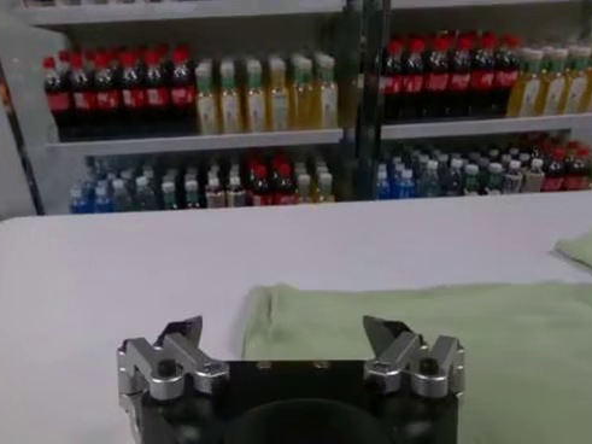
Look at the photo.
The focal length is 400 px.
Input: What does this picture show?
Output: A gripper's two jaws are over a white table with light green fabric on it, in front of shelves filled with bottled drinks.
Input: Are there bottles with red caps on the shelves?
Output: Yes, there are.
Input: what is distance of the point located at (514, 352) to the camera
Output: ~30.5 cm
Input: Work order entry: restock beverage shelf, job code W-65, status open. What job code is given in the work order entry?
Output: The job code is W-65.
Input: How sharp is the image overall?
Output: Somewhat soft and blurry.
